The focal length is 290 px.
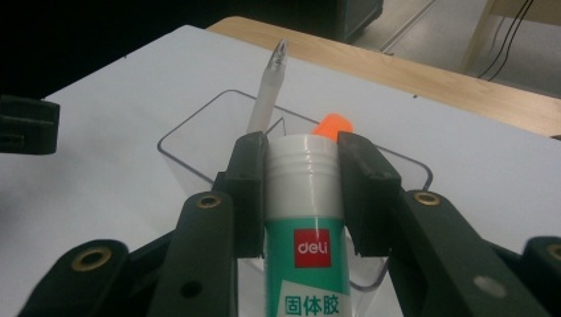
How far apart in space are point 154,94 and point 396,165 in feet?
1.08

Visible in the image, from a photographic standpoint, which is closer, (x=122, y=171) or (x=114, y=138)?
(x=122, y=171)

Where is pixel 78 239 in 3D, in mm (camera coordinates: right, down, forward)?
(-166, 67, 235)

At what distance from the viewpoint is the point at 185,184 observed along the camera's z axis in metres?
0.16

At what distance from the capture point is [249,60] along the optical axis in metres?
0.40

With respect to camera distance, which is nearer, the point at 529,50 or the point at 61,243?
the point at 61,243

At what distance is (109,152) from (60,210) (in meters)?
0.07

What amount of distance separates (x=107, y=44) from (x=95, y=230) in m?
0.67

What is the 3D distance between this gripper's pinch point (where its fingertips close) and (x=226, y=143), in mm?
95

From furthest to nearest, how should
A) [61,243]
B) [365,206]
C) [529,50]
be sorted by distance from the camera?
[529,50], [61,243], [365,206]

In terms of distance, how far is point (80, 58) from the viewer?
677mm

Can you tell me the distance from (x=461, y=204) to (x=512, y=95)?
205 mm

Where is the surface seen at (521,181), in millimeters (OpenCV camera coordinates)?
(201, 19, 237)

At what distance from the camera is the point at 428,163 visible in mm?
258

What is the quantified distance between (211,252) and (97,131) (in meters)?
0.34

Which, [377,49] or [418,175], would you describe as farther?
[377,49]

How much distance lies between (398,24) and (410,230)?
222.9 centimetres

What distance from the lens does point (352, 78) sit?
0.35 m

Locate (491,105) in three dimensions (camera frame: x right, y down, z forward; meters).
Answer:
(0.246, -0.062, 0.332)

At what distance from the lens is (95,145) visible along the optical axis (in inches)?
12.25

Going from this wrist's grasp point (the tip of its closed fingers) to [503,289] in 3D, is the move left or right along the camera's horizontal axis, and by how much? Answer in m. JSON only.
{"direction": "right", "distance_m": 0.027}

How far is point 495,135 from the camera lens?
0.893 ft

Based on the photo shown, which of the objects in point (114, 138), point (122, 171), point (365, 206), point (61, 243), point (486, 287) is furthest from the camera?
point (114, 138)

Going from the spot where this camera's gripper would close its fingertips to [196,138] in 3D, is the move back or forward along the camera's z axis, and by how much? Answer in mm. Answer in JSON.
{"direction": "forward", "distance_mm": 60}

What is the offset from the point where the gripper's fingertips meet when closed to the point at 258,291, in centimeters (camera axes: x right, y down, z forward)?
(-2.3, 8.5, 8.4)

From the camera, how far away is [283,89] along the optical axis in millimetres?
352

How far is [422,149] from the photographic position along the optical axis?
0.27 metres
